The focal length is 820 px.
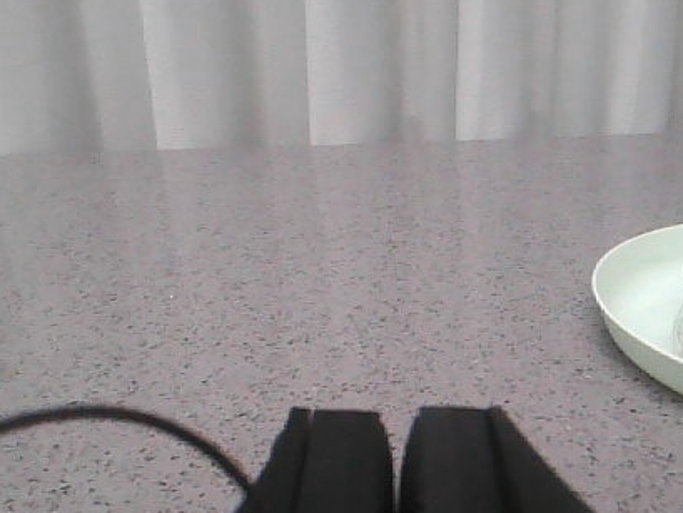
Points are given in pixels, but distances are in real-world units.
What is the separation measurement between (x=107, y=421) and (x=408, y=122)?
49.4 centimetres

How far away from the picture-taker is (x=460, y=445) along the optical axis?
0.10 metres

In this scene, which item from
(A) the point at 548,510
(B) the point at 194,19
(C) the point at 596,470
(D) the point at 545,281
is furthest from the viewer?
(B) the point at 194,19

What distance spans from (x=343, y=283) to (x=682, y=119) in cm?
42.6

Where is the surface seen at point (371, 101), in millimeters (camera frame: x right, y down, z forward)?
(26, -134, 709)

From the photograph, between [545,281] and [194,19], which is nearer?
[545,281]

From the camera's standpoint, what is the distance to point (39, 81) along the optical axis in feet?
2.33

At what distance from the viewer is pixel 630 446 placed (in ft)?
0.87

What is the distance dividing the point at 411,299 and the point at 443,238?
0.284 feet

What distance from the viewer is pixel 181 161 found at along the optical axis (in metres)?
0.68

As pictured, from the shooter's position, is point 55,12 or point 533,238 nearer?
point 533,238

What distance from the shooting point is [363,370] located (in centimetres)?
32.8

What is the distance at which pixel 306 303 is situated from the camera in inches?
15.58

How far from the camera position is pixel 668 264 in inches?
15.23

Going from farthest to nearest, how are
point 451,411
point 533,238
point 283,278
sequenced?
point 533,238 → point 283,278 → point 451,411

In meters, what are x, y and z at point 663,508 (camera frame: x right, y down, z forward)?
(0.095, 0.074, 0.235)

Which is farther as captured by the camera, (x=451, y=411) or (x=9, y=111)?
(x=9, y=111)

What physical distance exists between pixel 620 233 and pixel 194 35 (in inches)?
15.65

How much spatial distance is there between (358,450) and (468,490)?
1.5 cm

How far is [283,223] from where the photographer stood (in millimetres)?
513

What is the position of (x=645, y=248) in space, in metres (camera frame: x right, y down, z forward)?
(0.147, -0.004, 0.387)

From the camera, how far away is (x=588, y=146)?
0.65m

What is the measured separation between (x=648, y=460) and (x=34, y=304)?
30.0cm
